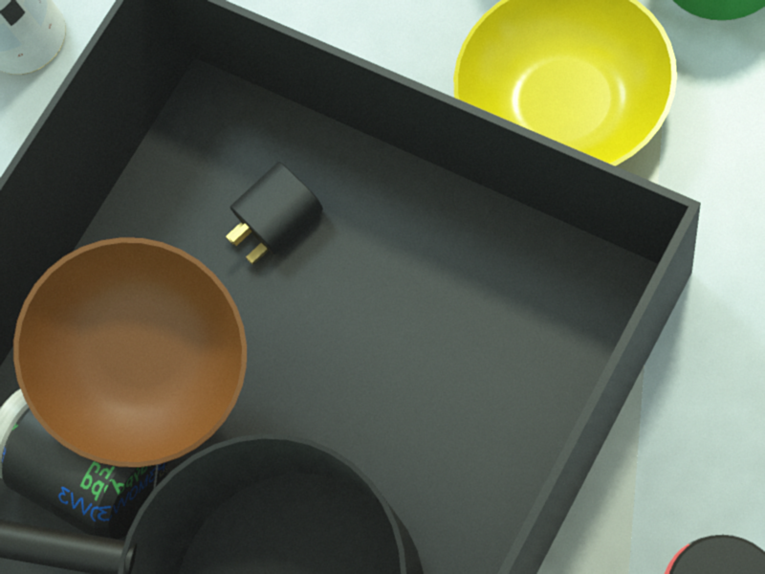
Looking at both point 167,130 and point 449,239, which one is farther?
point 167,130

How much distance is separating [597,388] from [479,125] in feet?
0.606

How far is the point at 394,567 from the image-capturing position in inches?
33.64

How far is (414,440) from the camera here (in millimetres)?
883

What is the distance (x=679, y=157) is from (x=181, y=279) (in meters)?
0.344

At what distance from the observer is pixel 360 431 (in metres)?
0.891

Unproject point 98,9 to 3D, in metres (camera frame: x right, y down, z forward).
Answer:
(-0.217, -0.212, 1.039)

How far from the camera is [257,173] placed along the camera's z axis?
3.170 feet

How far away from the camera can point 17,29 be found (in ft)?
3.204

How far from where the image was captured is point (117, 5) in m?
0.893

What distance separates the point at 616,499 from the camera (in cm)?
84.9

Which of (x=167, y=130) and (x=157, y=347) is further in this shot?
(x=167, y=130)

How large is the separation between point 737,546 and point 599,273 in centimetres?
23.8

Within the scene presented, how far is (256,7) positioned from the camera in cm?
101.5

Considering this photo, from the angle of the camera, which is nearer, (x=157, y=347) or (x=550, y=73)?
(x=157, y=347)

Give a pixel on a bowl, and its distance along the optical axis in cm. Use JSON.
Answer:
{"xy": [130, 352], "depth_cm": 86.2}

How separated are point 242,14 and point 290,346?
0.222m

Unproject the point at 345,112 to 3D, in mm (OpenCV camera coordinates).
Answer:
(-26, -121, 942)
